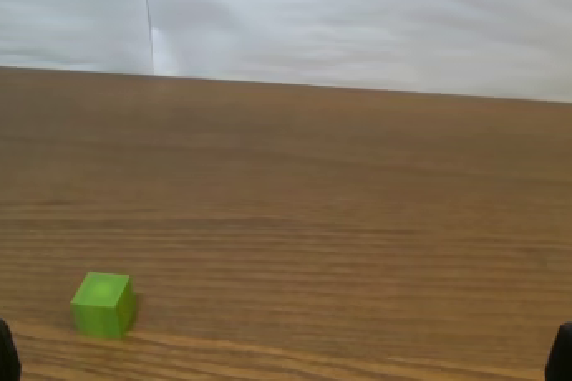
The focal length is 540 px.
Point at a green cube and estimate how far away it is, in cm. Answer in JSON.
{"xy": [103, 302], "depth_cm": 30.8}
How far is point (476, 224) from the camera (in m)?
0.418
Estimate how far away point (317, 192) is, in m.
0.451
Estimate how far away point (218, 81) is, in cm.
64.5
